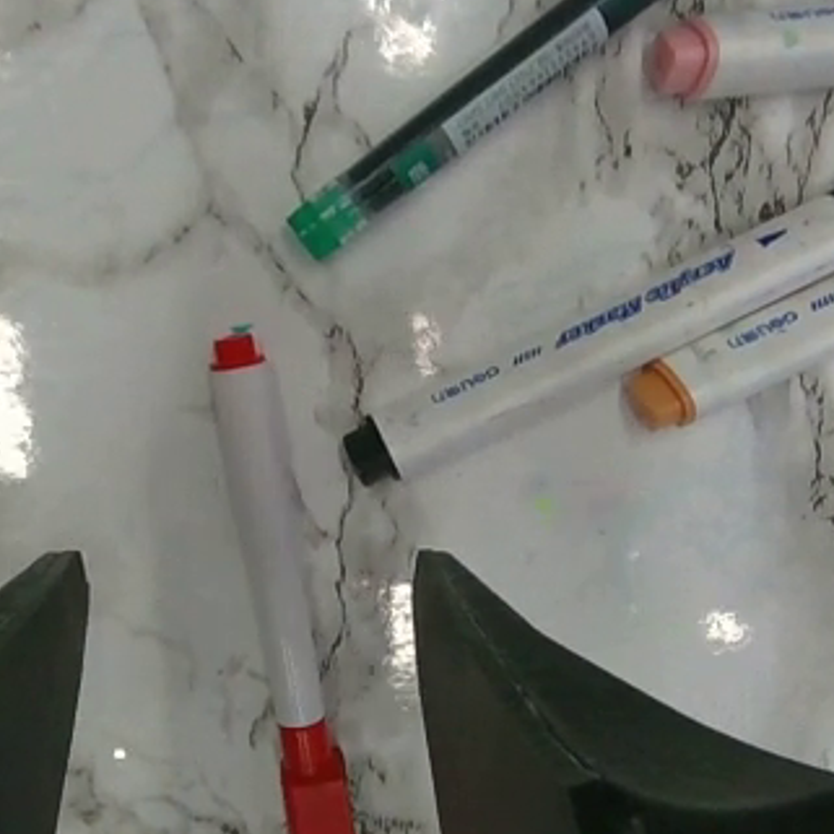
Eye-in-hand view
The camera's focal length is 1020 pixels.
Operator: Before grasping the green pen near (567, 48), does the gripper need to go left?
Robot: no
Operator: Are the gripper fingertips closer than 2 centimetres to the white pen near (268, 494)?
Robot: no
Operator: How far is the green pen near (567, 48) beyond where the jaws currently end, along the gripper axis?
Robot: 3 inches ahead.
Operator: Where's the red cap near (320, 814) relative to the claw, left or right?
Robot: Confirmed: right.
